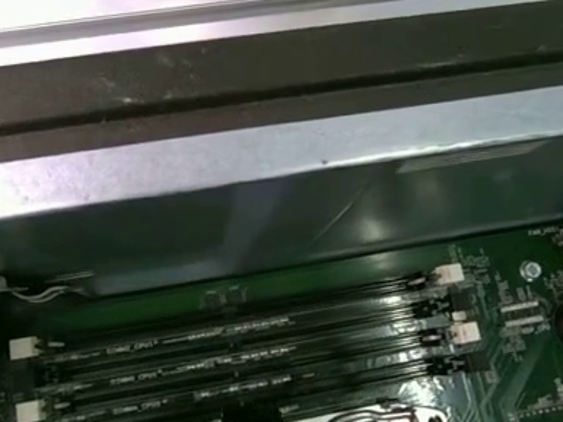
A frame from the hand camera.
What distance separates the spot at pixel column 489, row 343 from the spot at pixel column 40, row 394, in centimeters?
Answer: ~16.1 cm.
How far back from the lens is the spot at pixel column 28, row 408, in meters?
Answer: ~0.175 m.
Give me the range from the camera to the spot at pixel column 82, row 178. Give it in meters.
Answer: ~0.065 m.
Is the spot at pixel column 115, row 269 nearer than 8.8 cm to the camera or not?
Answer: No.
